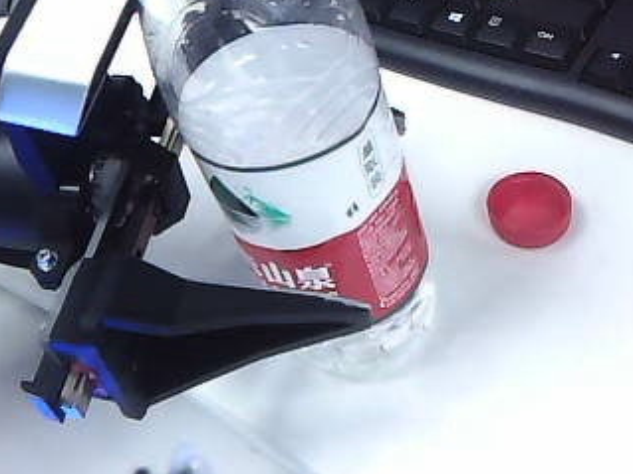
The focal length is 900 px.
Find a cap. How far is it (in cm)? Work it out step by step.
Position in the image: (530, 211)
Edges: (487, 210), (572, 210)
Size in pixels = 572 - 487 = 85 px
True size ~ 3.3 cm
Distance = focal length * true size / size in pixels = 900 * 3.3 / 85 = 34.9 cm
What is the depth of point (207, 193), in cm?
43.0
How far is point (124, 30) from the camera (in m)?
0.248
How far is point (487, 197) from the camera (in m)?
0.386
